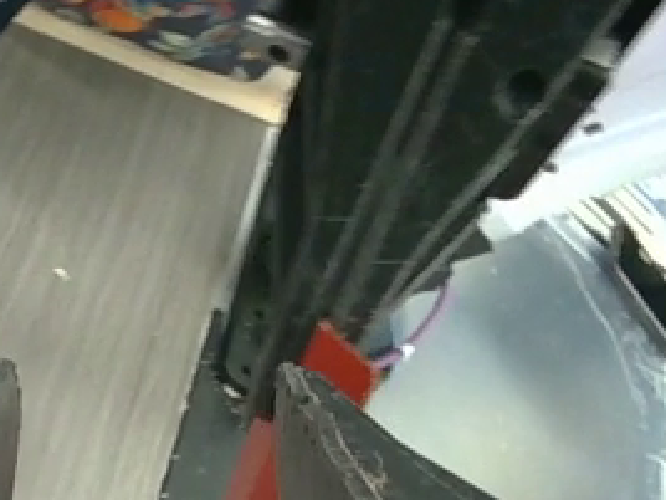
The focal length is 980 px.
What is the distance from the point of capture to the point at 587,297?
93.6 centimetres

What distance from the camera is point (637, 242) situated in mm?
1037

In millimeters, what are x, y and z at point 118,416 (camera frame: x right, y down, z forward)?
(-111, 86, 492)

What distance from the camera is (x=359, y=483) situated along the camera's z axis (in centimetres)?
9.3

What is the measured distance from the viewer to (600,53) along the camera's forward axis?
209 millimetres

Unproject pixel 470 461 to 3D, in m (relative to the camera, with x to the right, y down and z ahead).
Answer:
(0.093, 0.148, 0.705)

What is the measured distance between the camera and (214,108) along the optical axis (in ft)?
2.108

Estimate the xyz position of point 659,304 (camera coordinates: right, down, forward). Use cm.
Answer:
(31.8, 5.5, 103.3)

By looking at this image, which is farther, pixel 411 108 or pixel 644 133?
pixel 644 133

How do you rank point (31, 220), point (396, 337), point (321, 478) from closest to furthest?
point (321, 478)
point (31, 220)
point (396, 337)

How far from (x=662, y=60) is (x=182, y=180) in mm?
269

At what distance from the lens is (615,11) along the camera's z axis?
0.173m

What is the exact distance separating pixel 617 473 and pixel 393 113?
73.8 cm

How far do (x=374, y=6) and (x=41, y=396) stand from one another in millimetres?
340

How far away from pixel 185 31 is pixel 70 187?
0.105 metres

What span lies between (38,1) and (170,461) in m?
0.258

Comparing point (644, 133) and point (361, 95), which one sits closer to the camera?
point (361, 95)

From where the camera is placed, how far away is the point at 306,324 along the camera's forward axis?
0.633ft

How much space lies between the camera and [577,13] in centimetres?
17.3

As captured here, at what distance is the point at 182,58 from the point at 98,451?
0.236m

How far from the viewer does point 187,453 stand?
51.8cm

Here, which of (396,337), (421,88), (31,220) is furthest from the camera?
(396,337)

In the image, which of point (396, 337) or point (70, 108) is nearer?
point (70, 108)
